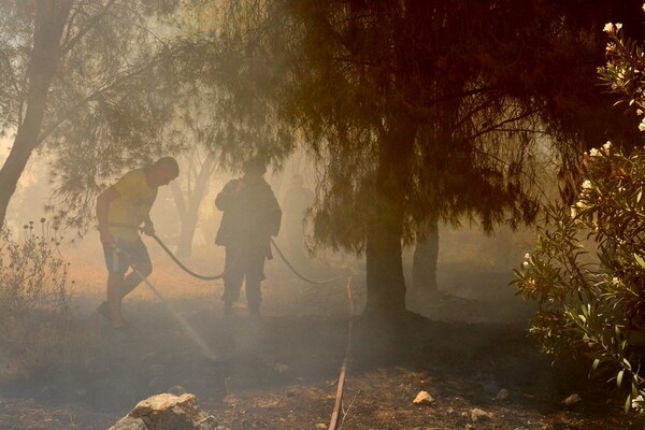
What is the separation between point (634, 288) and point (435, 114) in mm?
4157

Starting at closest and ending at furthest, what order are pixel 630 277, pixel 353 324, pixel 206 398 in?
pixel 630 277 < pixel 206 398 < pixel 353 324

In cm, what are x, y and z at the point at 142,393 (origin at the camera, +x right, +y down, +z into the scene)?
(-170, 169, 620)

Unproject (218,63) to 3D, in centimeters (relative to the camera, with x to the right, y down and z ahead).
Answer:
(-130, -189, 822)

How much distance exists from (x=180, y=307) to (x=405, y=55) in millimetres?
6654

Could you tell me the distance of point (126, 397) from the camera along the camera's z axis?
20.1 ft

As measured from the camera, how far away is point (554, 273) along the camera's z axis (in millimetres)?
4141

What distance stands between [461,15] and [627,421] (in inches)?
170

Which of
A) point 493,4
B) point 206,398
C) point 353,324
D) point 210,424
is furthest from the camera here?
point 353,324

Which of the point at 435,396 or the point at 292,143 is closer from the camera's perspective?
the point at 435,396

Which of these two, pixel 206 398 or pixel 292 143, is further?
pixel 292 143

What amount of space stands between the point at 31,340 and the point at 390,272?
14.2ft

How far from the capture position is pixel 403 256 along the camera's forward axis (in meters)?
18.1

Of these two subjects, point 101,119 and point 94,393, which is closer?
point 94,393

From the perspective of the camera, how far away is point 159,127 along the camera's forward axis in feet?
31.2

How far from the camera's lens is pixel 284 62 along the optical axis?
763 cm

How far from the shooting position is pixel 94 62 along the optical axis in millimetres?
9781

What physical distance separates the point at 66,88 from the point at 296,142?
3.50m

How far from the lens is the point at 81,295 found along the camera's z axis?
12477mm

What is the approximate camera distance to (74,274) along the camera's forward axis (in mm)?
14648

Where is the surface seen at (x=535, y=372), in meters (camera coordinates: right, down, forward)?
(2.09, 1.54, 6.43)

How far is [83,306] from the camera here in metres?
11.0

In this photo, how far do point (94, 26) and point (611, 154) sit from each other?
311 inches
